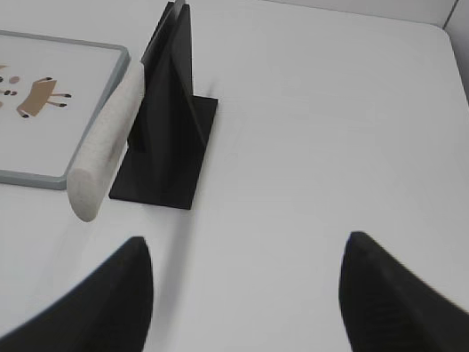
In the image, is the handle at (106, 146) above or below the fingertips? Above
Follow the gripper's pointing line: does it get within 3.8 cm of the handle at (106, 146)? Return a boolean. False
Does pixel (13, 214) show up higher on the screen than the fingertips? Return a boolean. True
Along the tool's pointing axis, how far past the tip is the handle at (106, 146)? 15 cm
